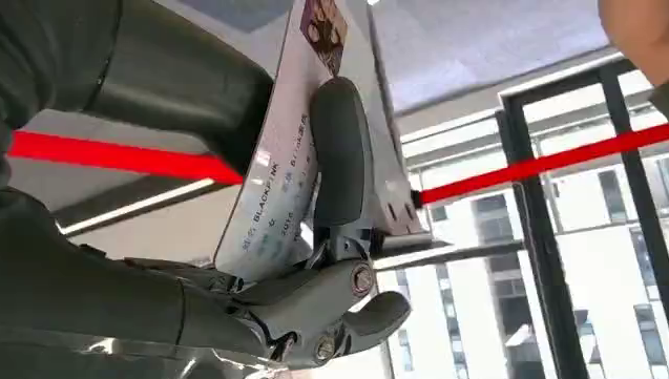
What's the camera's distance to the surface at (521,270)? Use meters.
3.093 meters or so.

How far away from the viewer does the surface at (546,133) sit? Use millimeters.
It's about 2948 millimeters away.

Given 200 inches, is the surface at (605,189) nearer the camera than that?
yes

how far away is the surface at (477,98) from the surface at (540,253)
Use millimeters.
The distance is about 1066 millimeters.

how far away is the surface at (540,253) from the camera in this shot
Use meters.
The depth is 2.901 meters.

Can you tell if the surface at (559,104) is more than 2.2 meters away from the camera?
yes

